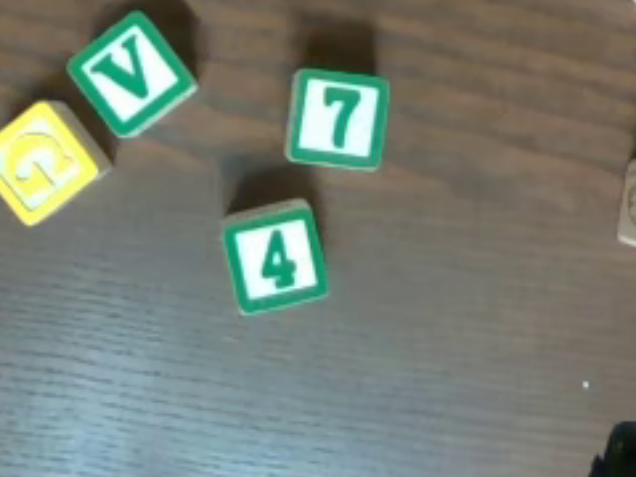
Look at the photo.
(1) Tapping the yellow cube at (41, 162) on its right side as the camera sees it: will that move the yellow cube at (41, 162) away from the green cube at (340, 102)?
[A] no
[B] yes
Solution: [B] yes
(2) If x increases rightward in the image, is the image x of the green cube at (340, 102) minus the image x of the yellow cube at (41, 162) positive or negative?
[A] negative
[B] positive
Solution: [B] positive
